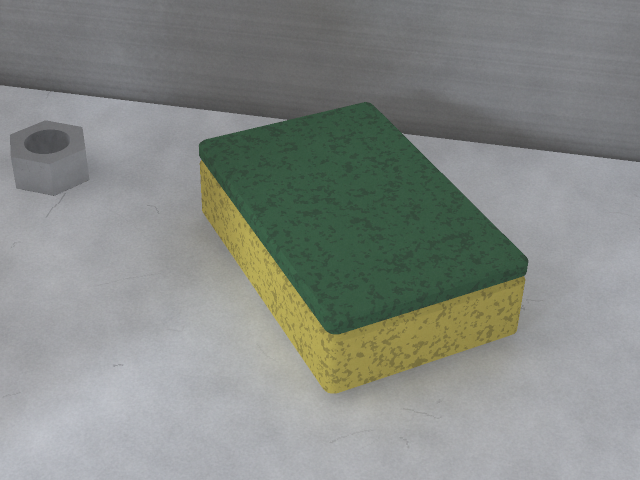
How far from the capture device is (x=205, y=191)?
0.38 m

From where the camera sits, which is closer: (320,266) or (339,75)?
(320,266)

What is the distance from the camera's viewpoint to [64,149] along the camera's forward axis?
0.40 metres

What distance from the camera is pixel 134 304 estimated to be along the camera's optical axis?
0.35 m

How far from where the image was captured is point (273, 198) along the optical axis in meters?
0.35

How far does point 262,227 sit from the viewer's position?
1.112 feet

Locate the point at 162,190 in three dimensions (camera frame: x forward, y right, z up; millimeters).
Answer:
(404, -56, 18)

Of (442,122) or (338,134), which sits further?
(442,122)

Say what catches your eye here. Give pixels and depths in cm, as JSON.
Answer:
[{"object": "sponge", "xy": [359, 244], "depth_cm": 33.3}]

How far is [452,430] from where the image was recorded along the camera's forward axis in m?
0.32

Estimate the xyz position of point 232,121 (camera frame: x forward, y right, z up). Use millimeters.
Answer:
(442, -34, 46)

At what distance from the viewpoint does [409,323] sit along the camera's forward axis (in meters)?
0.32

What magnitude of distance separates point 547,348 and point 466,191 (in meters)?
0.08

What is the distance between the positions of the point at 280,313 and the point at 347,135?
0.07 meters

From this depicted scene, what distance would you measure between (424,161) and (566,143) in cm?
8.9

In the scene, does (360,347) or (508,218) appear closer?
(360,347)

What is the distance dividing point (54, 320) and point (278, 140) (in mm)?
93

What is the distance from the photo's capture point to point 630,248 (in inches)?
15.06
